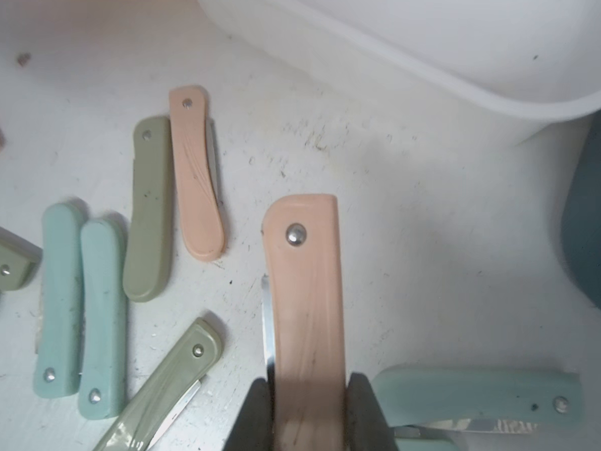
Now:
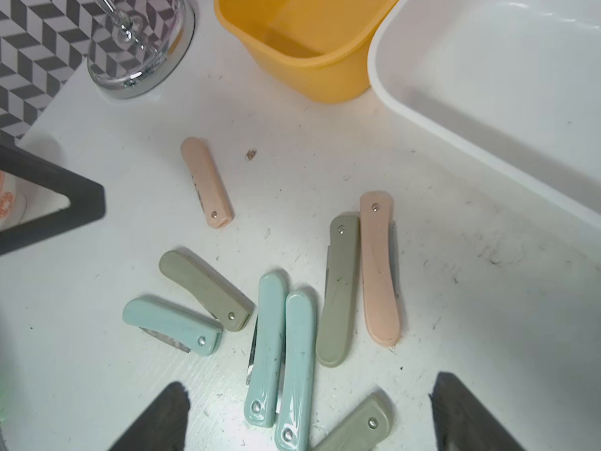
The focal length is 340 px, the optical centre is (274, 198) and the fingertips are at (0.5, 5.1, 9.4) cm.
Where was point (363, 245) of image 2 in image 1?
[174, 150]
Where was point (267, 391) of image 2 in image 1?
[64, 351]
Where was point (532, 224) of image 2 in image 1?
[355, 99]
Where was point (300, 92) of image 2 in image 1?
out of view
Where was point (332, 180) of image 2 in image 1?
[134, 80]
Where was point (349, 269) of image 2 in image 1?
[158, 180]
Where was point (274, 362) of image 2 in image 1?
[70, 313]
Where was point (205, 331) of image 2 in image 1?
out of view
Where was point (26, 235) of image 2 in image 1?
out of view
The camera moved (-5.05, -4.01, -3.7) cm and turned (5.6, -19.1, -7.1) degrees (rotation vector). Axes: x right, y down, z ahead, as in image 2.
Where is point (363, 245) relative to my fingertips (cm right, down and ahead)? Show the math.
Same point in image 1: (174, 150)
Lens distortion: small
With the camera's turn undone = (174, 150) rotated by (-5.6, 19.1, 7.1) degrees = (295, 180)
Shift in x = 295 − 363 = -68 px
Pixels from centre = 295 − 274 = 21 px
Depth = (focal length × move right − pixels from centre × move ahead) / shift = (340 × (-5.05) − 21 × (-3.7)) / (-68) = (-1717 − (-77.7)) / (-68) = -1639.3 / (-68) = 24.1 cm
Right of the camera ≈ 6.3 cm
Down from the camera ≈ 3.1 cm
Offset = (right, down, depth) − fingertips = (6.3, 3.1, 24.1) − (0.5, 5.1, 9.4) = (5.8, -2.0, 14.7) cm
Between the fingers? no
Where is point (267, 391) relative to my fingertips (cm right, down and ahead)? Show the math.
Same point in image 1: (64, 351)
Lens distortion: small
With the camera's turn undone = (64, 351) rotated by (-5.6, 19.1, 7.1) degrees = (176, 350)
Shift in x = 176 − 267 = -91 px
Pixels from centre = 176 − 274 = -98 px
Depth = (focal length × move right − pixels from centre × move ahead) / shift = (340 × (-5.05) − (-98) × (-3.7)) / (-91) = (-1717 − 362.6) / (-91) = -2079.6 / (-91) = 22.9 cm
Right of the camera ≈ -0.5 cm
Down from the camera ≈ 12.1 cm
Offset = (right, down, depth) − fingertips = (-0.5, 12.1, 22.9) − (0.5, 5.1, 9.4) = (-1.0, 7.0, 13.5) cm
Between the fingers? no
